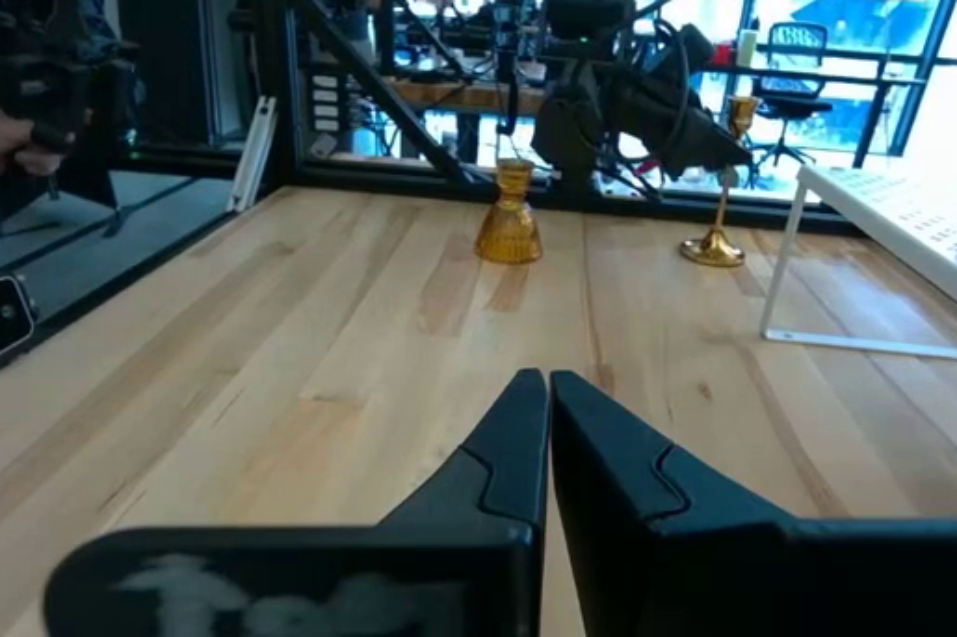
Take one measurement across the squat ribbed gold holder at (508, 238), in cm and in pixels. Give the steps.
True size ≈ 9.7 cm
Edge pixels: (509, 160), (509, 262)
Size in pixels = 262 - 160 = 102 px
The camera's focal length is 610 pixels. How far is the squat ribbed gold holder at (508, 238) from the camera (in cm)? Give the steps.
Depth = focal length × true size / size in pixels = 610 × 9.7 / 102 = 58.0 cm
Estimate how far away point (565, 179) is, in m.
0.743
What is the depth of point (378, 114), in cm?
77.9
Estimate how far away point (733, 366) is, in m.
0.438
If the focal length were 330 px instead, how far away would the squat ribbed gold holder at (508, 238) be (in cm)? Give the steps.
Depth = focal length × true size / size in pixels = 330 × 9.7 / 102 = 31.4 cm
